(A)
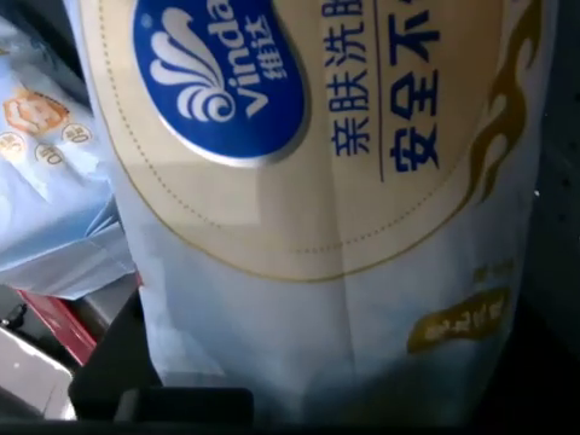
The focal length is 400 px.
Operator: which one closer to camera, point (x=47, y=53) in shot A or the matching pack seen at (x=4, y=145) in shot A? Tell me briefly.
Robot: The closer one is the matching pack seen at (x=4, y=145) in shot A.
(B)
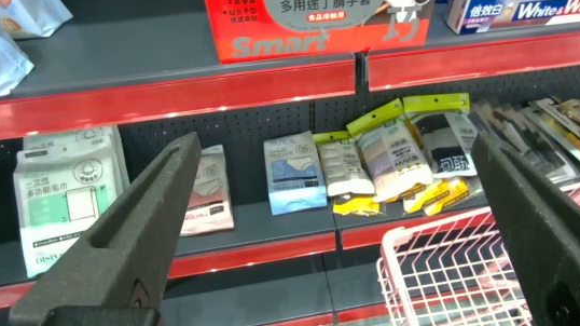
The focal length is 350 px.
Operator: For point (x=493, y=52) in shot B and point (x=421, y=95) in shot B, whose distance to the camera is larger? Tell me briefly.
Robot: Point (x=421, y=95) in shot B, I'd say.
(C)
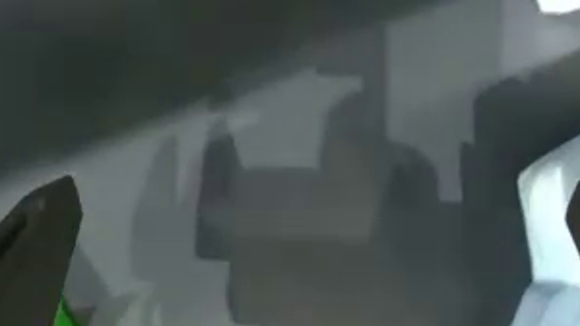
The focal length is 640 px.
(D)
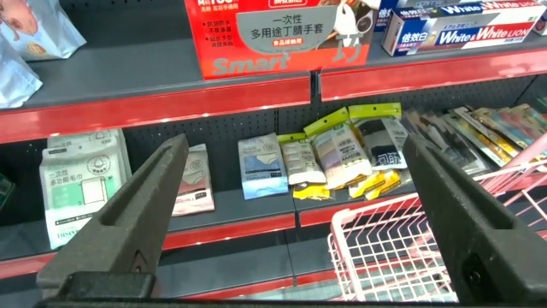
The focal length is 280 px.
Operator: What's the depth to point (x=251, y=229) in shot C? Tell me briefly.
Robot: Approximately 23.0 cm.
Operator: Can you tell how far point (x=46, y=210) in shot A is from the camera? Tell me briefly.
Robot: 14.2 cm.
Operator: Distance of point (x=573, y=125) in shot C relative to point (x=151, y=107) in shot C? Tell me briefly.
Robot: ~15.2 cm
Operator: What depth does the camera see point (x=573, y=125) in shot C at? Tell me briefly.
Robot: Estimated at 21.9 cm.
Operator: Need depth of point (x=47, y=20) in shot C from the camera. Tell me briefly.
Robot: Somewhere near 27.0 cm.
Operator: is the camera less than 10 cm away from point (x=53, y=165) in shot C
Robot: nope
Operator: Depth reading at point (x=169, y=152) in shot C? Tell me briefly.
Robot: Approximately 24.3 cm.
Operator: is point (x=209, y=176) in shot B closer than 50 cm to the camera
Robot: nope
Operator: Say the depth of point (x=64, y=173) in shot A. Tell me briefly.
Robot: About 14.9 cm.
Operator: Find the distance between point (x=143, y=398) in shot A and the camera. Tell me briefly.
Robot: Somewhere near 7.1 cm.
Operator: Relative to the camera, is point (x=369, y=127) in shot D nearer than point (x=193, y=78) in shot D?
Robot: nope
